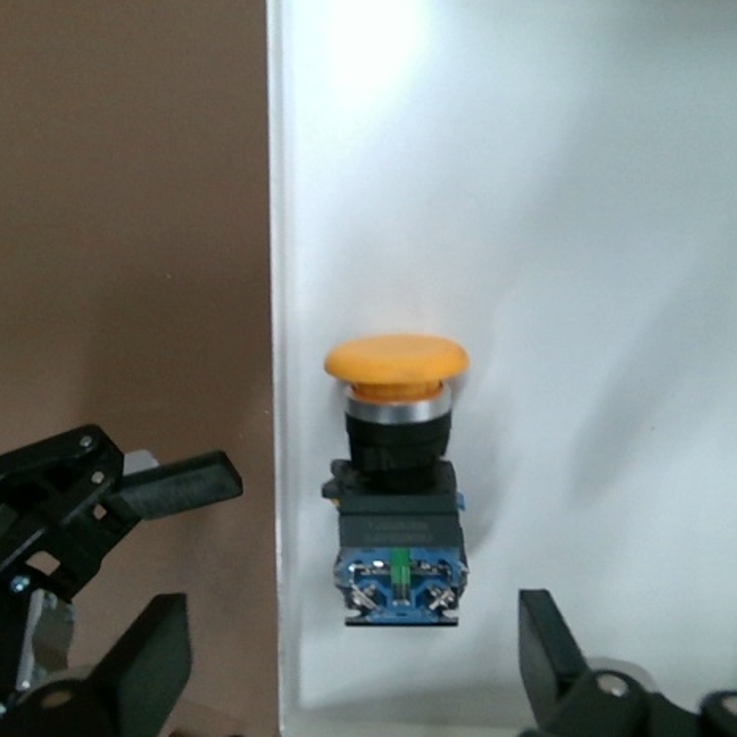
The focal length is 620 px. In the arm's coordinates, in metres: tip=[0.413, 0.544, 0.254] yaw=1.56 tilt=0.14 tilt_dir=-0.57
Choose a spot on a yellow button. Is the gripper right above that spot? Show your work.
Yellow button: at (394, 475)
Spot straight below the gripper: (385, 463)
Error right in the picture: about 0.004 m
Error up in the picture: about -0.006 m
Picture right, in the arm's axes = (cos(yaw), sin(yaw)) = (cos(1.56), sin(1.56)) = (0.011, 1.000)
Picture up, in the arm's axes = (-sin(yaw), cos(yaw)) = (-1.000, 0.011)
Move = error right * picture right + error up * picture up = 0.004 * (0.011, 1.000) + (-0.006) * (-1.000, 0.011) = (0.006, 0.004) m
Target = tip + move = (0.413, 0.544) + (0.006, 0.004) = (0.419, 0.548) m
Distance to move = sqrt(0.006^2 + 0.004^2) = 0.007 m
Lined up (within 0.02 m)? 0.007 < 0.02, so yes
